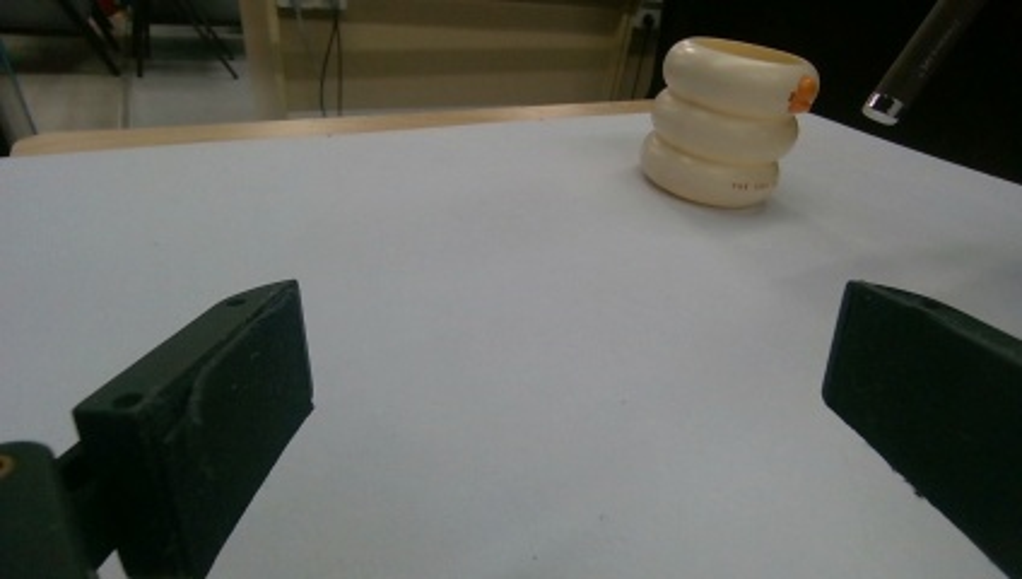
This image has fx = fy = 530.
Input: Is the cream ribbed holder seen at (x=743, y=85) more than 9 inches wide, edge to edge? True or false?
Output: false
